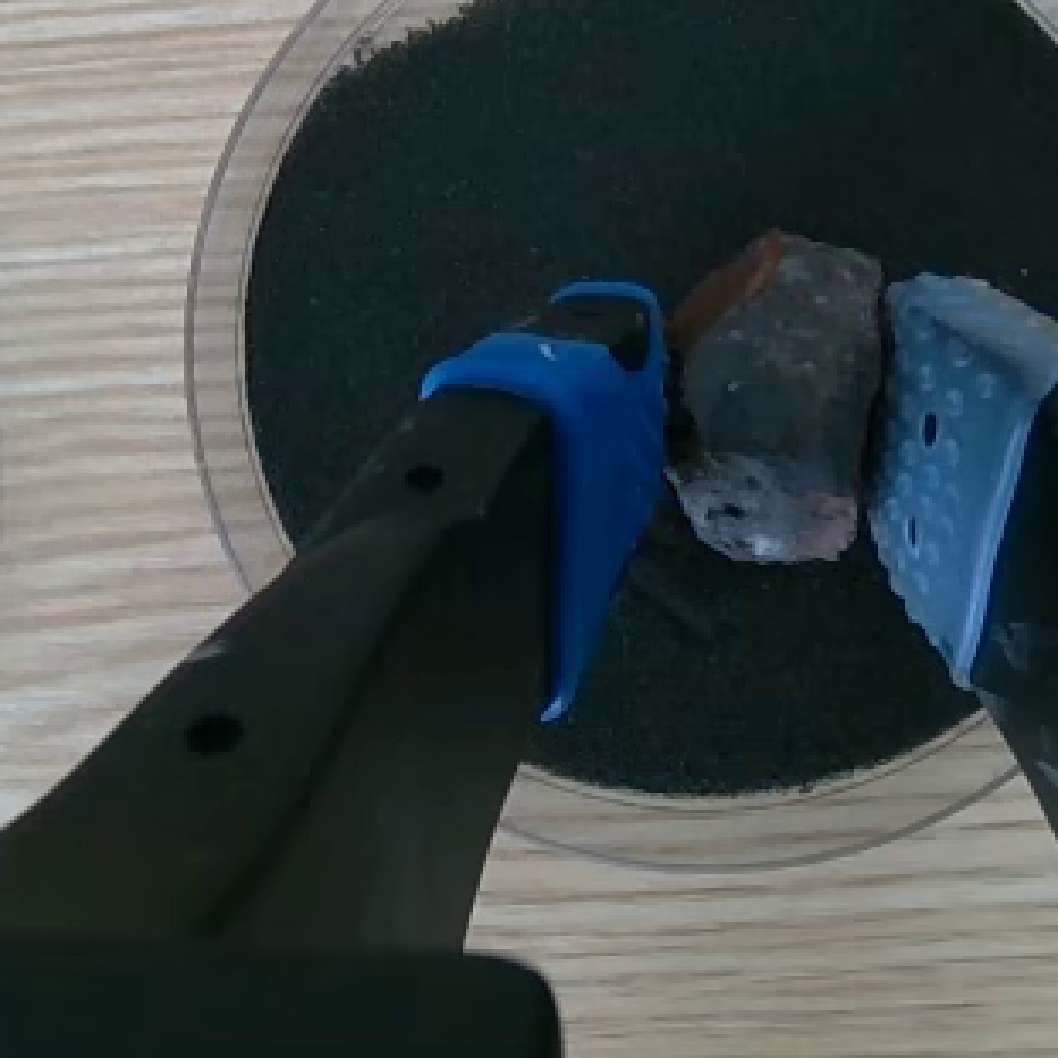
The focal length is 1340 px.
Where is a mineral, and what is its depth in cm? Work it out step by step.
Position in the image: (780, 386)
Opposite edges: (675, 396), (879, 396)
Apparent size = 879 - 675 = 204 px
Real size ≈ 2.1 cm
Depth = focal length * real size / apparent size = 1340 * 2.1 / 204 = 13.8 cm
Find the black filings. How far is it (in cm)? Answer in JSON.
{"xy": [569, 147], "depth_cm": 12.7}
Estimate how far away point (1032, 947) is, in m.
0.13
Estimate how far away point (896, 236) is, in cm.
12.6
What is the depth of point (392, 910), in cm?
8.8
